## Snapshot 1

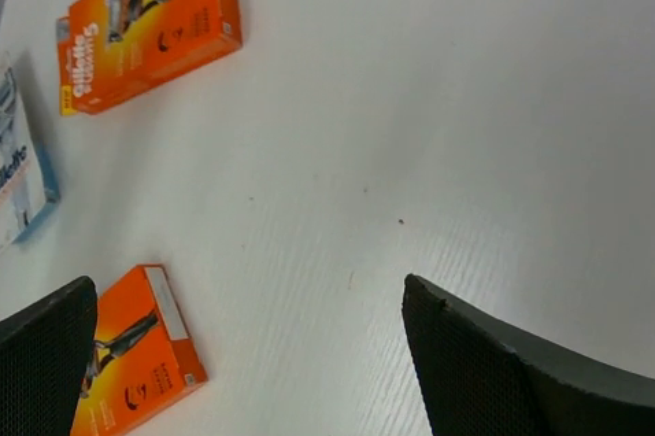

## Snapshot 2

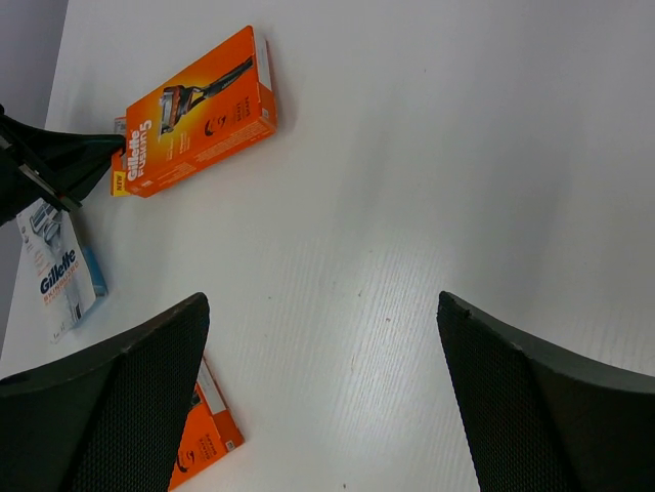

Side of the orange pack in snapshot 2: left.
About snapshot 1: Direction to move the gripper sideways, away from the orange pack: right.
